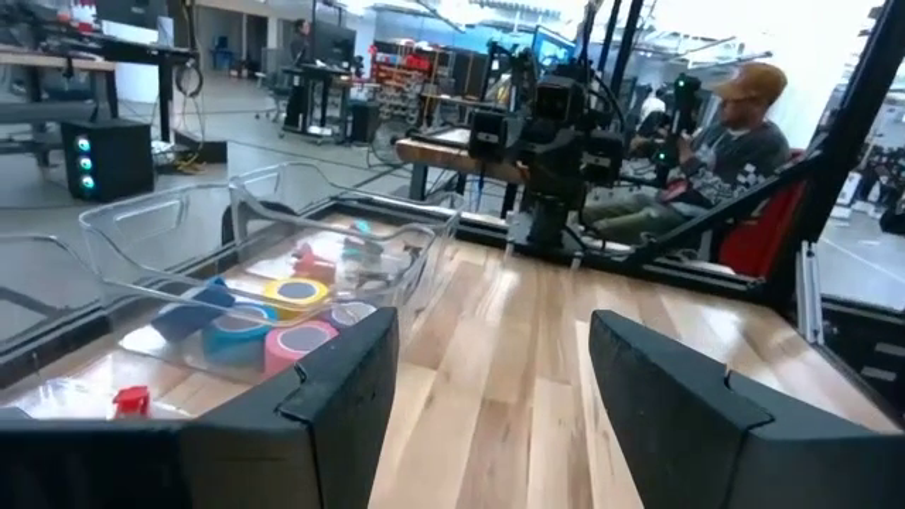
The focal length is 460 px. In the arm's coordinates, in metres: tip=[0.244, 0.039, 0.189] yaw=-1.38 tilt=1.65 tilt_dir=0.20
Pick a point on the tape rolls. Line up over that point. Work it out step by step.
Tape rolls: pixel (290, 314)
Where the gripper would land: below the image
Error right in the image ≈ -0.142 m
Error up in the image ≈ 0.291 m
Image right, in the arm's axes = (cos(yaw), sin(yaw)) = (cos(-1.38), sin(-1.38)) = (0.190, -0.982)
Image up, in the arm's axes = (-sin(yaw), cos(yaw)) = (0.982, 0.190)
Move = error right × image right + error up × image up = -0.142 × (0.190, -0.982) + 0.291 × (0.982, 0.190) = (0.259, 0.195) m
Goal = tip + move = (0.244, 0.039) + (0.259, 0.195) = (0.503, 0.234) m
Distance to move = √(0.259² + 0.195²) = 0.324 m
Lined up before moving (within 0.02 m)? 0.324 ≥ 0.02, so no
